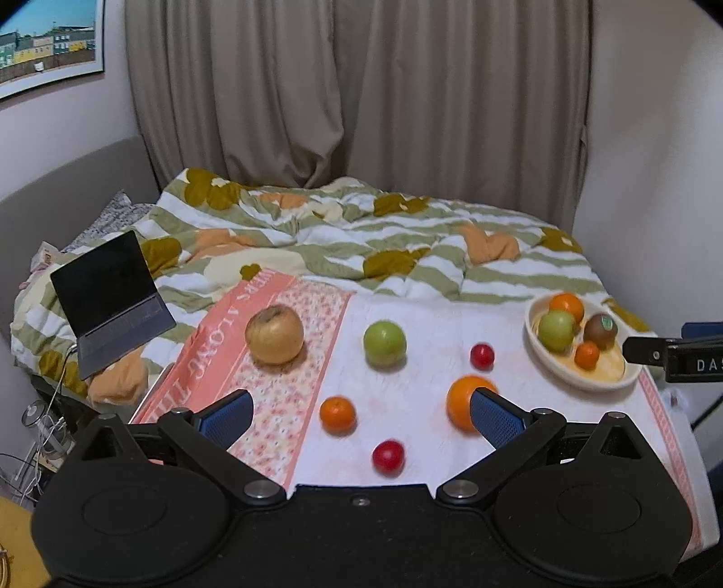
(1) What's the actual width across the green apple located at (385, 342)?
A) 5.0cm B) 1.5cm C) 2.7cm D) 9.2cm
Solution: A
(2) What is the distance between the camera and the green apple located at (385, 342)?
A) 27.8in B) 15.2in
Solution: B
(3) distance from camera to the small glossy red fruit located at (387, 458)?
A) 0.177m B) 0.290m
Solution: B
